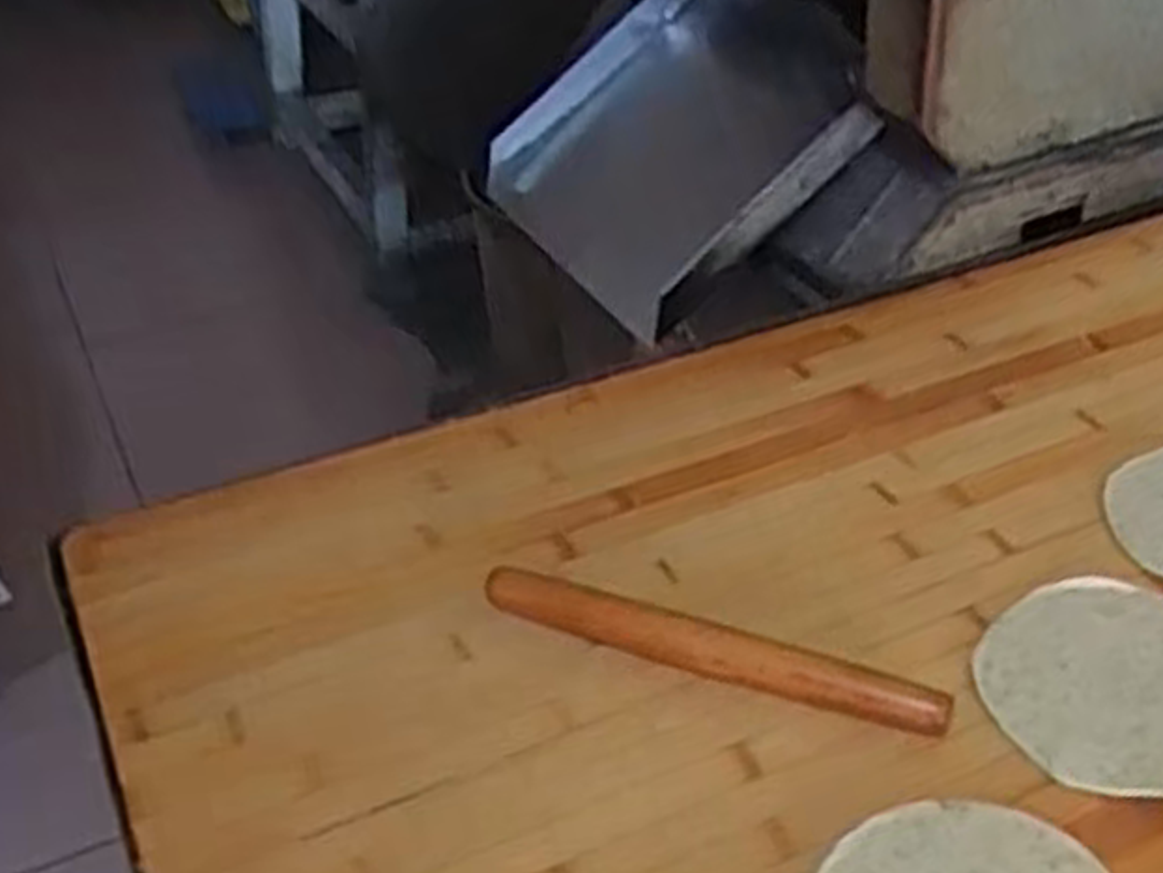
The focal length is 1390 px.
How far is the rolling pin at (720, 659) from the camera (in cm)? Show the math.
Edges: (483, 583), (951, 720)
Physical span: about 23.5 cm
Span in the image = sqrt((951 - 483)^2 + (720 - 583)^2) = 488 px
Depth = focal length * physical span / span in the image = 1390 * 23.5 / 488 = 66.9 cm
